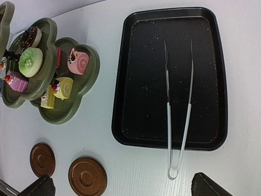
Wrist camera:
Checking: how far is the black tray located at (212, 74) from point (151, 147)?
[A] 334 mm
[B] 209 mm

B

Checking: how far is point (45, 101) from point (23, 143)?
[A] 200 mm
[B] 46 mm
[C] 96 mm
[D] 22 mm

A

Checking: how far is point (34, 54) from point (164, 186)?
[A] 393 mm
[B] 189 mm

A

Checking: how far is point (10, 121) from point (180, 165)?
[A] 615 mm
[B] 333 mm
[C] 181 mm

A

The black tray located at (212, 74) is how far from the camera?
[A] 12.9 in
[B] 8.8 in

A

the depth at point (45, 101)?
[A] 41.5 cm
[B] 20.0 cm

A

